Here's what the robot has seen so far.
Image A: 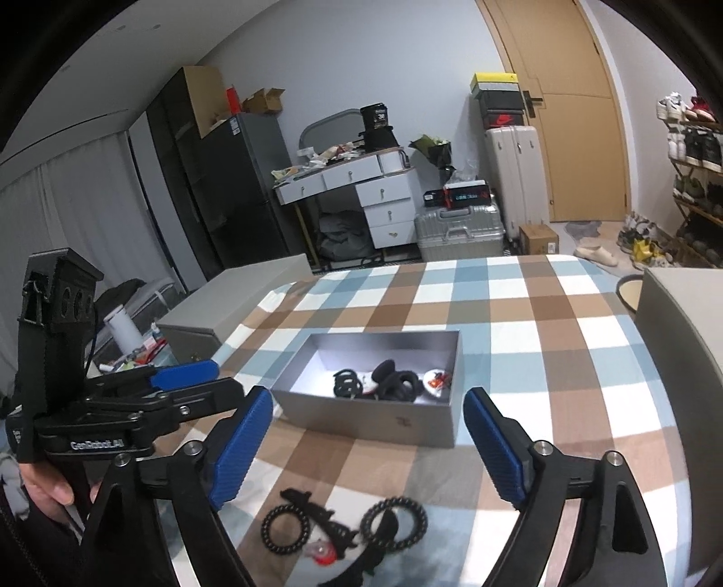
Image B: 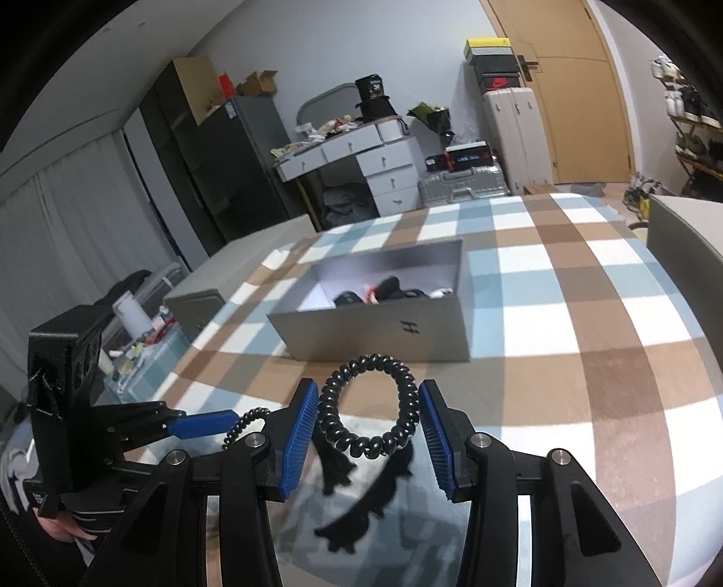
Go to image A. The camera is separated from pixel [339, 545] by 16.3 cm.
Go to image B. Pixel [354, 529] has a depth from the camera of 13.1 cm.
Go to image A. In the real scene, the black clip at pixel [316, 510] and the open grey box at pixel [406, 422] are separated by 11.3 cm, point to point.
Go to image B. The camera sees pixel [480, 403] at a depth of 17.8 cm.
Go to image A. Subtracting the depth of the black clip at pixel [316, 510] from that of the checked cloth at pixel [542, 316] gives 13.9 cm.
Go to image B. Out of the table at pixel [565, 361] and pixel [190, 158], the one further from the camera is pixel [190, 158].
